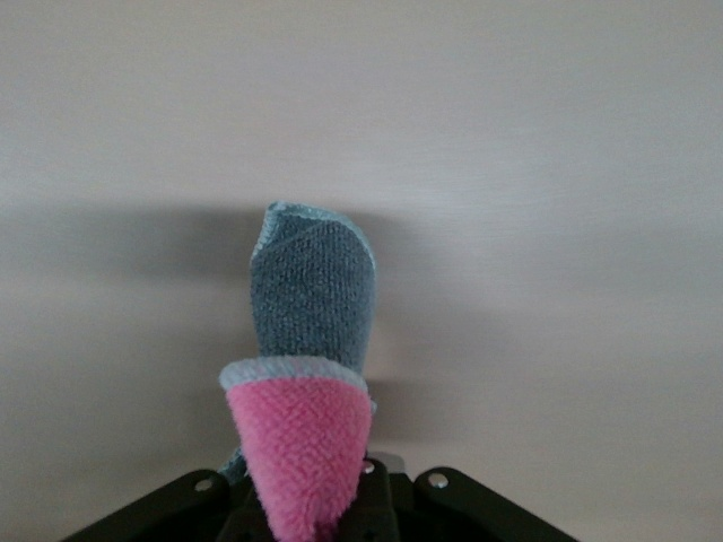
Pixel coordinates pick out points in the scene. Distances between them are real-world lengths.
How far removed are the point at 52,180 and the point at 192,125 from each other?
6.2cm

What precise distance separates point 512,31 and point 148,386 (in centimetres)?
21.4

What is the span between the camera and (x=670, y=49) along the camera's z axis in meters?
0.181

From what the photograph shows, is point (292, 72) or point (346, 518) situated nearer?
point (346, 518)

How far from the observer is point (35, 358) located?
185mm

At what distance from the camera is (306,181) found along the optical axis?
0.182 metres

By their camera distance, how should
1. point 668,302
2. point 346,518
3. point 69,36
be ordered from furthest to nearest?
point 668,302
point 69,36
point 346,518

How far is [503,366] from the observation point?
0.193 metres

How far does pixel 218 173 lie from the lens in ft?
0.590

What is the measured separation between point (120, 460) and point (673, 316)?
254 millimetres

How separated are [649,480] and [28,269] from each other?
29.1cm

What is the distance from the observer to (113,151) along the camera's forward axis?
17.7 cm

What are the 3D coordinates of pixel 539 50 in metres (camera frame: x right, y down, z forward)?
(0.072, -0.092, 0.179)

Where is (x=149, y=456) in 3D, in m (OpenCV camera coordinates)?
(-0.095, 0.081, 0.191)

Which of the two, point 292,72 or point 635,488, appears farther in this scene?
point 635,488

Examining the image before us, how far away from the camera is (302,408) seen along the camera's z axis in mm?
105

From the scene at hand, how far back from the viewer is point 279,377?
0.108m

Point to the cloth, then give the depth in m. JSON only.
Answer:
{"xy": [312, 374], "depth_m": 0.111}
